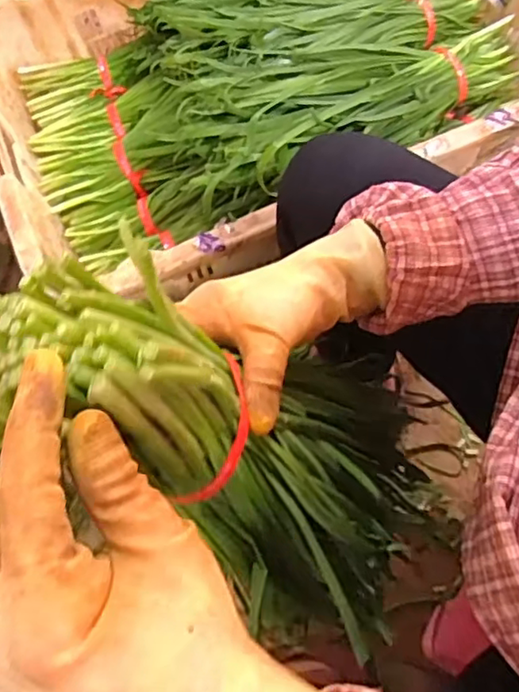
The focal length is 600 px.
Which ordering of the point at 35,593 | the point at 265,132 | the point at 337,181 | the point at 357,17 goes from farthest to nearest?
the point at 357,17, the point at 265,132, the point at 337,181, the point at 35,593

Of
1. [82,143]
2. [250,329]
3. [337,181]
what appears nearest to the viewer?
[250,329]

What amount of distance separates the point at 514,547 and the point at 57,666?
0.27 metres

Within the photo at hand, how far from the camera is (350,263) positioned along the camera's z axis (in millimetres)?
381

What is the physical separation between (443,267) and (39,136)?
24.14 inches

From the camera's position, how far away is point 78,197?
28.81 inches

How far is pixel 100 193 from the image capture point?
731 mm

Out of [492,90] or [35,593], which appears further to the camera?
[492,90]

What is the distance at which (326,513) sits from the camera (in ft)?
1.36

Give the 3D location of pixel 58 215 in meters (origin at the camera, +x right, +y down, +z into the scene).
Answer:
(-0.248, -0.168, 0.731)

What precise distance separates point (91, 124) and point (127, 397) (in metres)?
0.63

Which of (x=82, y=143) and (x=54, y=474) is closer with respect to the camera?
(x=54, y=474)

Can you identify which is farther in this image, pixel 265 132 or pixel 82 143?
pixel 82 143

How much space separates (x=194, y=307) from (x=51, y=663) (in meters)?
0.21

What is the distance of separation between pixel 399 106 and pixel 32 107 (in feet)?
1.66

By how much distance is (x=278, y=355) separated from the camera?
348 mm

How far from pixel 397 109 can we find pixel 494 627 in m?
0.48

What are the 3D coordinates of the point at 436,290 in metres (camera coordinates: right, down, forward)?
(0.117, -0.040, 0.388)

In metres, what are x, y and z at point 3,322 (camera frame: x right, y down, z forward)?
(-0.114, -0.014, 0.276)

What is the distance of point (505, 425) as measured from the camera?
0.42m

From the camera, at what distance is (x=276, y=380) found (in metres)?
0.34

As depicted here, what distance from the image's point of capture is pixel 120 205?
73.9 centimetres

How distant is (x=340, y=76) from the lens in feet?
2.03
